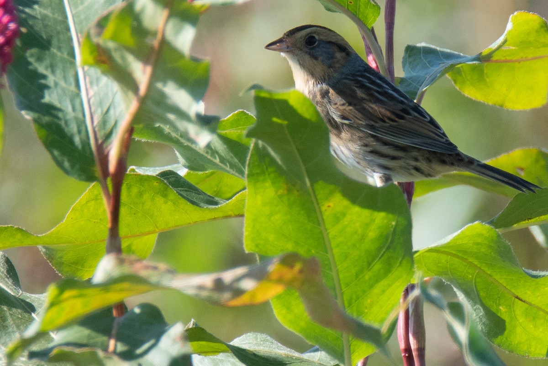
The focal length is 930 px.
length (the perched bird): 12.0 cm.
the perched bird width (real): 3.7 cm.
